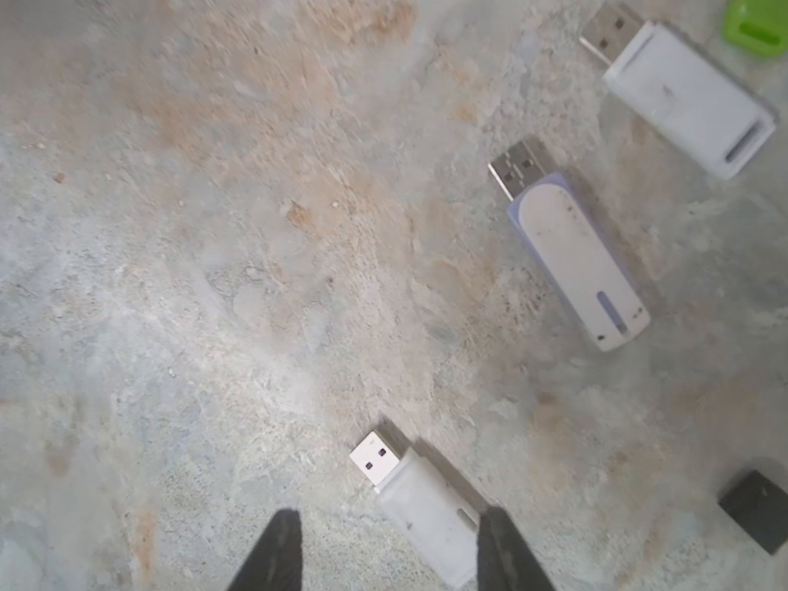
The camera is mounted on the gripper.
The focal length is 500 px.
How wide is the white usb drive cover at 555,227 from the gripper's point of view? 17mm
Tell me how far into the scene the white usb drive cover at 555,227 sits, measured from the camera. 141mm
